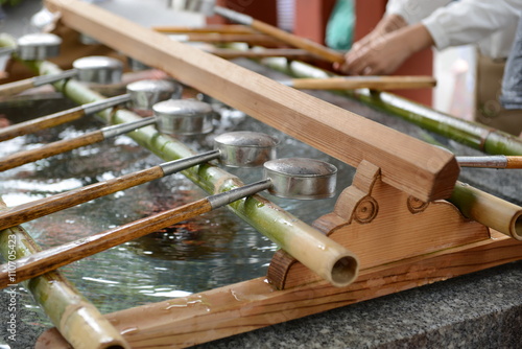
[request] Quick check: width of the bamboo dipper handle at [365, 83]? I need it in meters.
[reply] 0.02 m.
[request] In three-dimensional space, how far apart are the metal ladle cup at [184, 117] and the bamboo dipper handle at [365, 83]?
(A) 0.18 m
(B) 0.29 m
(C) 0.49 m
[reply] (C)
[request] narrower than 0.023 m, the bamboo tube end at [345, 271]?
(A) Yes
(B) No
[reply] (B)
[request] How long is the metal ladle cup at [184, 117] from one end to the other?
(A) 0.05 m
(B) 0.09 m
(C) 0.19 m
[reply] (B)
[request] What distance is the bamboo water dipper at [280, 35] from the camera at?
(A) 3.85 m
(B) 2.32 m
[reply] (B)
